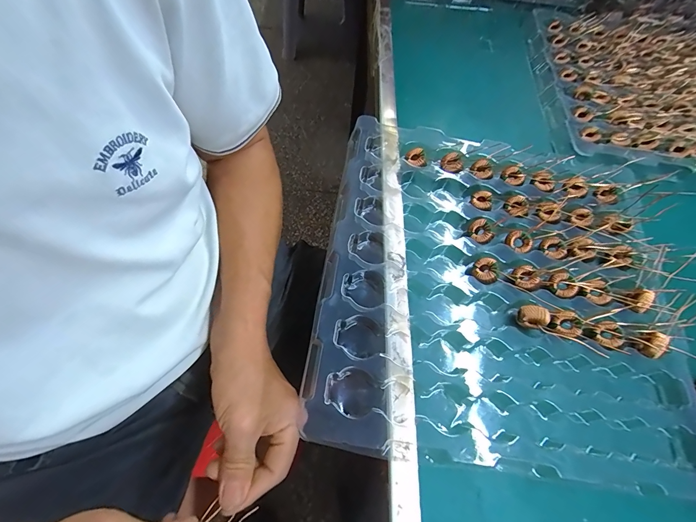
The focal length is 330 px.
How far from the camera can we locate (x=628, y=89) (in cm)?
41.5

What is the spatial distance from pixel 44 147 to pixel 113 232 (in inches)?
2.49

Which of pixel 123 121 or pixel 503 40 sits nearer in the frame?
pixel 123 121

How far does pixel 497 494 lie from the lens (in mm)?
214

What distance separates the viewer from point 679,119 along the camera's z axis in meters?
0.385

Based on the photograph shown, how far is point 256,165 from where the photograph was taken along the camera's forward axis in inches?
13.87

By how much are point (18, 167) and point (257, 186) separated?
21.2cm

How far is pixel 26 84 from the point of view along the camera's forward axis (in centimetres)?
14.2

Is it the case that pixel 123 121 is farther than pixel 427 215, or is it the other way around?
pixel 427 215

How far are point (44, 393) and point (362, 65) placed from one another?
1014 mm

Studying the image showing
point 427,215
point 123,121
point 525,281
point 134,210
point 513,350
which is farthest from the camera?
point 427,215

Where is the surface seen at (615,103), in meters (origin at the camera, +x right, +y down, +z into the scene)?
(0.320, -0.188, 0.388)

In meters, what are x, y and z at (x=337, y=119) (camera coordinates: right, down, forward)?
(-0.048, -0.634, 1.457)

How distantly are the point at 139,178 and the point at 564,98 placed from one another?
1.534 ft

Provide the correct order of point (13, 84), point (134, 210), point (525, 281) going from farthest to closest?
point (525, 281)
point (134, 210)
point (13, 84)

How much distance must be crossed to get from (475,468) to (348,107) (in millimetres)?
1483

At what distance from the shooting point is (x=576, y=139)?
1.180 ft

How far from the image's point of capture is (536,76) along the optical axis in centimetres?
43.7

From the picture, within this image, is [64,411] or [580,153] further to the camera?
[580,153]

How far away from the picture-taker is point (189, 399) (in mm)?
324

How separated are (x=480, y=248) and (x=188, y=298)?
26.2cm

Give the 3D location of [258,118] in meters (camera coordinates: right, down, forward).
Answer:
(-0.084, -0.134, 0.306)

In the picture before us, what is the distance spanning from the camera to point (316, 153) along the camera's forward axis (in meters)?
1.316
